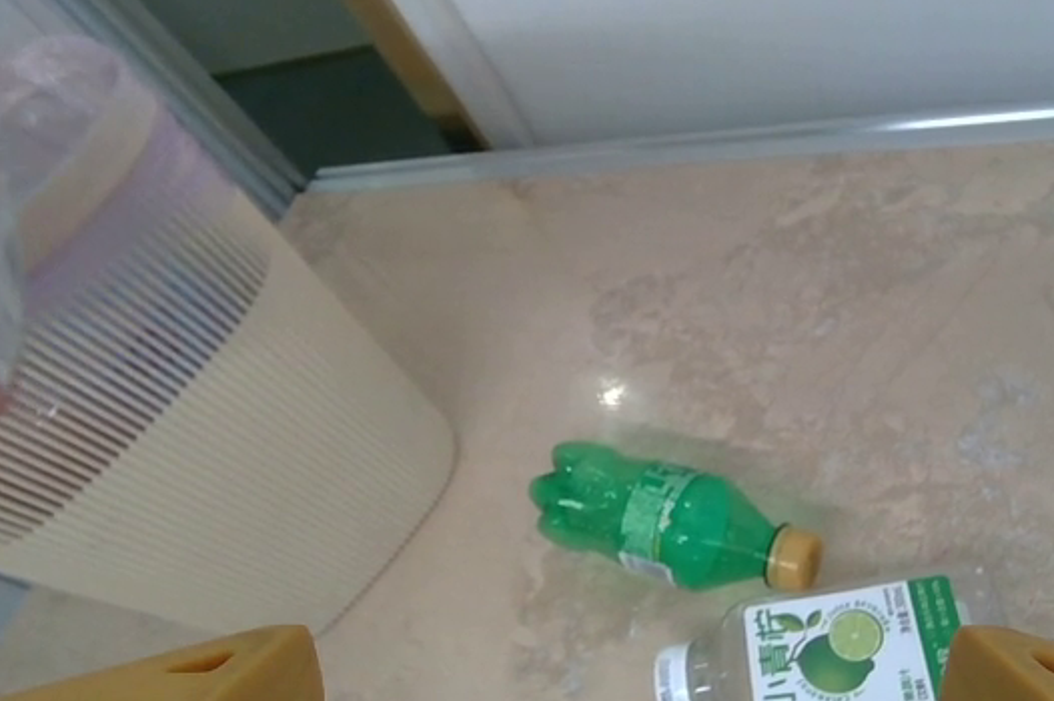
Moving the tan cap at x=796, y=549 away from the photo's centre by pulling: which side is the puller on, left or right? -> right
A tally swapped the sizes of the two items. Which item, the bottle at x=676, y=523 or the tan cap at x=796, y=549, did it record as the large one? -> the tan cap
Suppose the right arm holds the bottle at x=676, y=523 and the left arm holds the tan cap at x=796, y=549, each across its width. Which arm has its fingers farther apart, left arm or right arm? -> right arm
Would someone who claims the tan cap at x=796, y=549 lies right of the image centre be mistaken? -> no
